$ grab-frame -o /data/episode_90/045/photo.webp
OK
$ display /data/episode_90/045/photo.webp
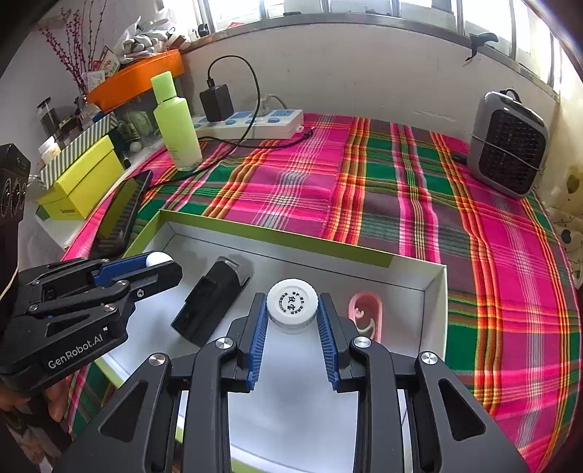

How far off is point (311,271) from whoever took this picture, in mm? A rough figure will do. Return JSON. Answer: {"answer_mm": 168}
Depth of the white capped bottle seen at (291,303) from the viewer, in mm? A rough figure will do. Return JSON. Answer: {"answer_mm": 113}
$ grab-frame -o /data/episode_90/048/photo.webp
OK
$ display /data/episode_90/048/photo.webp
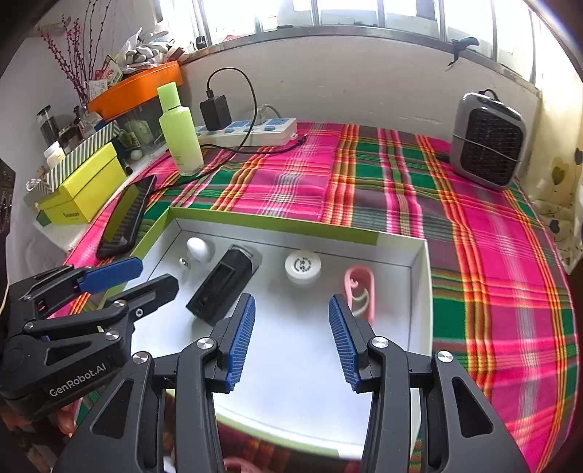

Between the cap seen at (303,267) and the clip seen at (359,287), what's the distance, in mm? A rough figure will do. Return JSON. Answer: {"answer_mm": 43}
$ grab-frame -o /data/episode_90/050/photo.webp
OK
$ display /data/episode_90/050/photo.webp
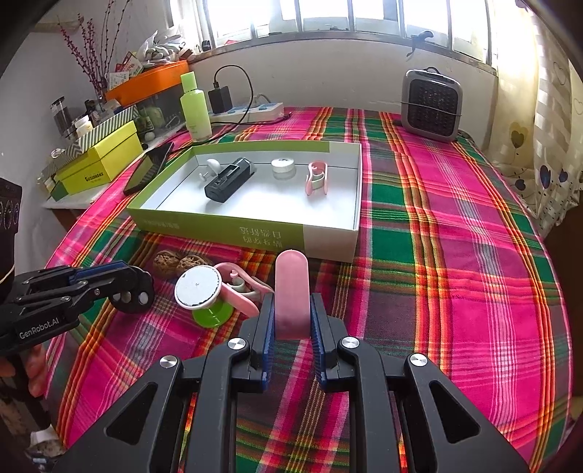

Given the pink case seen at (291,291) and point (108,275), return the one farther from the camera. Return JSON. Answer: {"answer": "point (108,275)"}
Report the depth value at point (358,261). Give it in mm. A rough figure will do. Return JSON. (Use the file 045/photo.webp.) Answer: {"answer_mm": 145}
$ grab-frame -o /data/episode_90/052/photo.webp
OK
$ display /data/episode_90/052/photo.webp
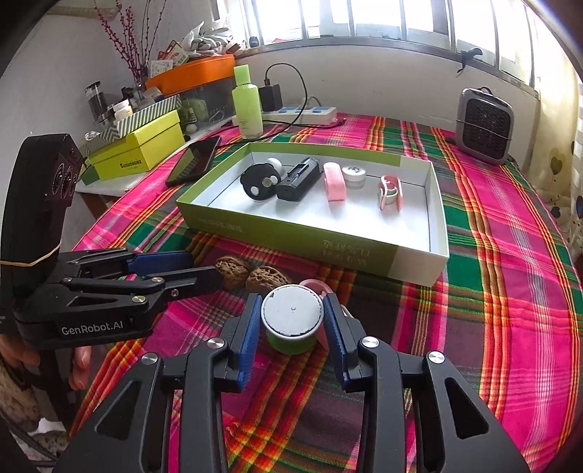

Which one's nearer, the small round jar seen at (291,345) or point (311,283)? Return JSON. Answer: {"answer": "small round jar seen at (291,345)"}
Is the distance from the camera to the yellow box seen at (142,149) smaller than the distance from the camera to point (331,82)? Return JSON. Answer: {"answer": true}
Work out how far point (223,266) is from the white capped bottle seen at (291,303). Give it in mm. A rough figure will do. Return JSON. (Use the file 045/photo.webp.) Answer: {"answer_mm": 66}
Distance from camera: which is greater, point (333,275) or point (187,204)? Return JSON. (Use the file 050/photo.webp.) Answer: {"answer": "point (187,204)"}
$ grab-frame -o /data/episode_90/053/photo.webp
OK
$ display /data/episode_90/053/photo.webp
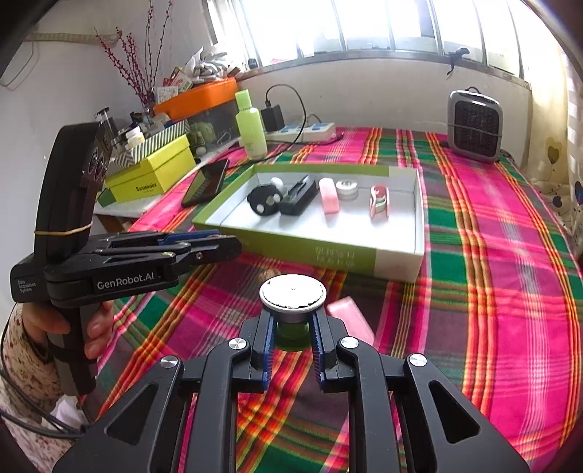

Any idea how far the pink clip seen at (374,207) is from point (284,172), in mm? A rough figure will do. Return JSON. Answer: {"answer_mm": 152}
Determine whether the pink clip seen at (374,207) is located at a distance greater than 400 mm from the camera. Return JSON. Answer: {"answer": false}
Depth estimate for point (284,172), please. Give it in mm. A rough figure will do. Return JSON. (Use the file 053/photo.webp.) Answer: {"answer_mm": 323}
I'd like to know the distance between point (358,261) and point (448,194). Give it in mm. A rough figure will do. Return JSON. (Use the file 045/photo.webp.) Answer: {"answer_mm": 168}
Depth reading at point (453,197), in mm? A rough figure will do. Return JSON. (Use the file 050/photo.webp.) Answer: {"answer_mm": 213}
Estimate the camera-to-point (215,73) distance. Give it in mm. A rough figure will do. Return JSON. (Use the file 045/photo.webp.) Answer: {"answer_mm": 420}
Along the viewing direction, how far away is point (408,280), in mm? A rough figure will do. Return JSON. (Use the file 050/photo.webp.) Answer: {"answer_mm": 153}
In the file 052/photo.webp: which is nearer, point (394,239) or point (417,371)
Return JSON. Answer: {"answer": "point (417,371)"}
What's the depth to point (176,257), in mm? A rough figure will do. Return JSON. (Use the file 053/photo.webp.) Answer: {"answer_mm": 125}
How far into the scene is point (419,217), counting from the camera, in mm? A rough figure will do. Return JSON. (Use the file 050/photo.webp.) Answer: {"answer_mm": 195}
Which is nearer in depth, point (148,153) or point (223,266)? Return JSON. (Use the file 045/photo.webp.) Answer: {"answer": "point (223,266)"}
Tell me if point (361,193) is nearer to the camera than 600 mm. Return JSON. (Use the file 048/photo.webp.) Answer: {"answer": true}
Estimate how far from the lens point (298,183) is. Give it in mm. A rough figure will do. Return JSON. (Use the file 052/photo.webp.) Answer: {"answer_mm": 225}
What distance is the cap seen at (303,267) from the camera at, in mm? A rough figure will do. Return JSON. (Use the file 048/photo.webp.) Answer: {"answer_mm": 162}
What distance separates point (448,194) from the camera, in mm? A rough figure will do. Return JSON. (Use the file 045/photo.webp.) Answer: {"answer_mm": 208}
